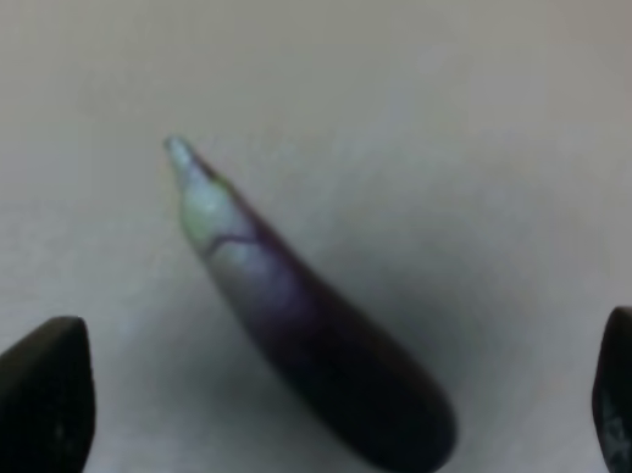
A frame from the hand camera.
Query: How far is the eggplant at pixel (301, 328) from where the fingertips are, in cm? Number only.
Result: 13
